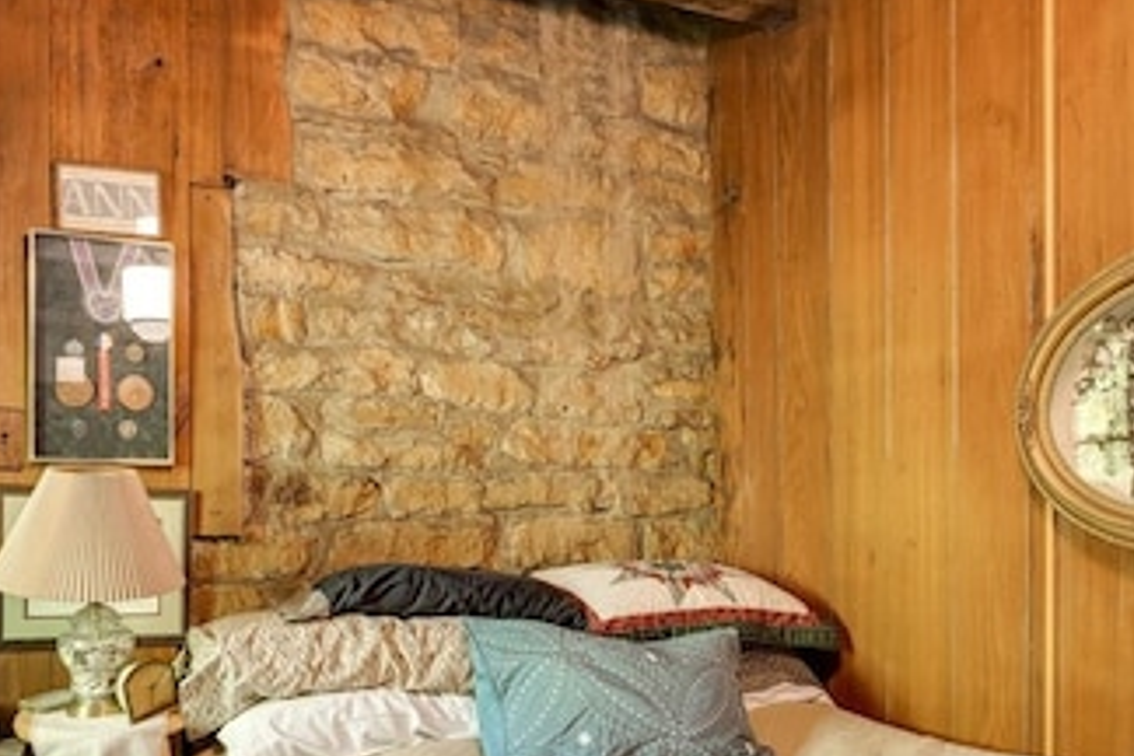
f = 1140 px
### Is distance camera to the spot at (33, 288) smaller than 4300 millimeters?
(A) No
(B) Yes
B

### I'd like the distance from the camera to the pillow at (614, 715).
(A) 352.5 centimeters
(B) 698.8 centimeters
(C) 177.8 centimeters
C

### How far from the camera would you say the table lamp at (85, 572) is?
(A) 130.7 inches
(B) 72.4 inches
B

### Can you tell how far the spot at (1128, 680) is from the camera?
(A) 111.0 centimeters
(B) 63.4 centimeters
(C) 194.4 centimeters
C

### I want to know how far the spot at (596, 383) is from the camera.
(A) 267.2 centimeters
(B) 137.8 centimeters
A

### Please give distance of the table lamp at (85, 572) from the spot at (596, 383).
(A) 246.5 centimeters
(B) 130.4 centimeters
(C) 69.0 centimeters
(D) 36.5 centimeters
B

